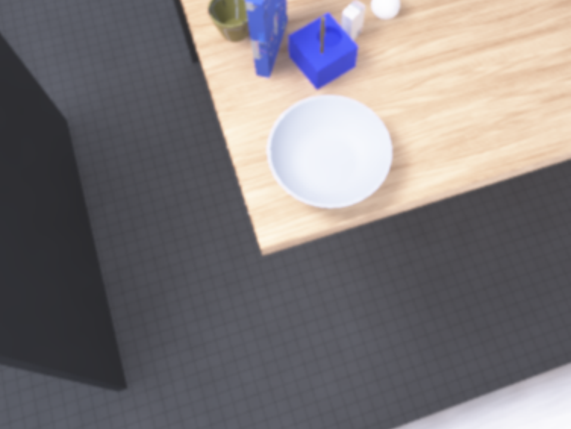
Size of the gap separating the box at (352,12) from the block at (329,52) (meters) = 0.011 m
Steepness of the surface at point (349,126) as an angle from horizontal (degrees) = 40°
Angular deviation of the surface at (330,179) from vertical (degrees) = 90°
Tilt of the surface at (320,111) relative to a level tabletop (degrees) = 51°
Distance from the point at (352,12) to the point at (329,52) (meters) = 0.065 m
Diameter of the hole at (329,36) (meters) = 0.033 m
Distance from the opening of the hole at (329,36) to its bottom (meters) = 0.013 m
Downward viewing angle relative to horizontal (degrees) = 69°
